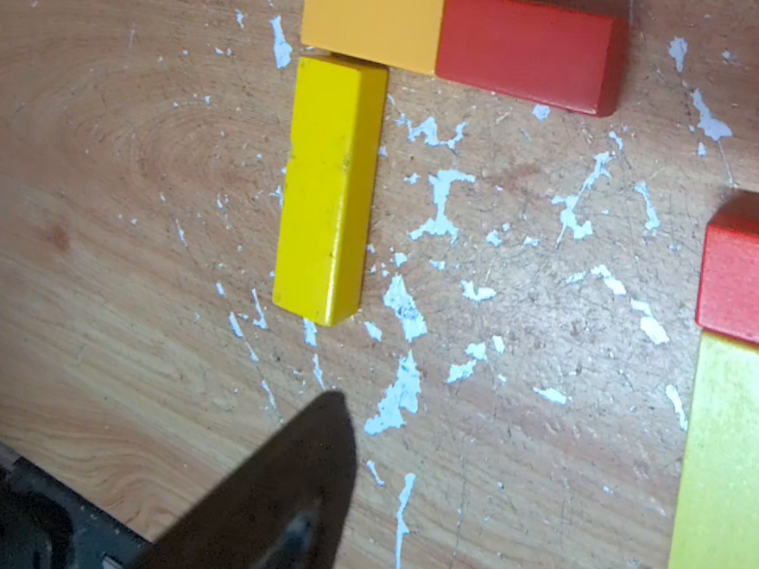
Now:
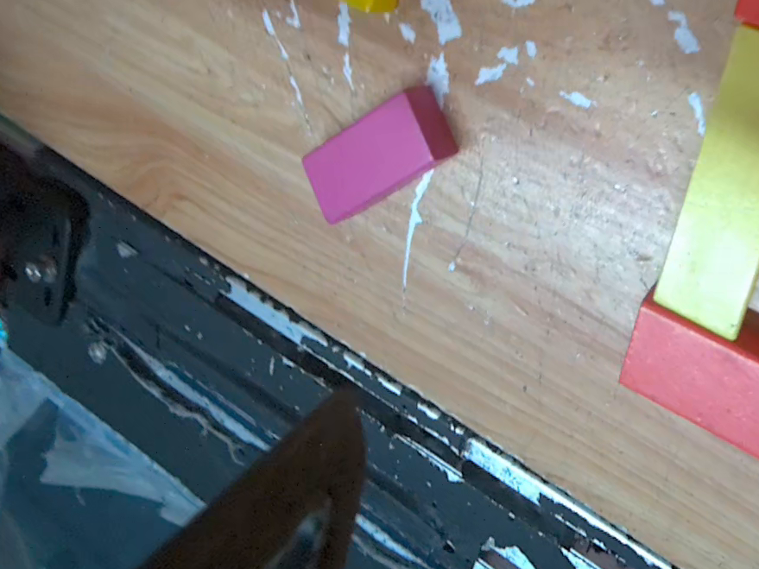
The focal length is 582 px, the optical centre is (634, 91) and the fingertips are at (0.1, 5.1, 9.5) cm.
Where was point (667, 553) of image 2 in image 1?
out of view
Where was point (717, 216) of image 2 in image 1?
[712, 535]
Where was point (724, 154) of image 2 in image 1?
[710, 460]
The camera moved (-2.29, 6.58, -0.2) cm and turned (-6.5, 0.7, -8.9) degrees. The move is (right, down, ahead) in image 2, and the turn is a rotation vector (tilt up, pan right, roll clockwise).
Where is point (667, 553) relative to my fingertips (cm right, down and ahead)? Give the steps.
Match in image 1: out of view, so can't triangulate
Estimated depth ~ 21.2 cm
Right of the camera ~ 1.2 cm
Down from the camera ~ 15.8 cm
Offset = (right, down, depth) - fingertips = (1.2, 15.8, 21.2) - (0.1, 5.1, 9.5) = (1.1, 10.7, 11.7) cm
Between the fingers? no
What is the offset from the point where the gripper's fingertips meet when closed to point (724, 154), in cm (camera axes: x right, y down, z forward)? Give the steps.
Match in image 1: (710, 460)
Lens distortion: small
Without the rotation = (710, 460) rotated by (6.5, -0.7, 8.9) degrees = (649, 379)
Parallax in y = 379 - 154 = 225 px
Pixels from centre = 379 - 91 = 288 px
Depth = (focal length * move down - pixels from centre * move ahead) / parallax = (582 * 6.58 - 288 * (-0.2)) / 225 = (3829.56 - (-57.6)) / 225 = 3887.16 / 225 = 17.3 cm
Right of the camera ~ 2.7 cm
Down from the camera ~ 1.7 cm
Offset = (right, down, depth) - fingertips = (2.7, 1.7, 17.3) - (0.1, 5.1, 9.5) = (2.6, -3.4, 7.8) cm
Between the fingers? no
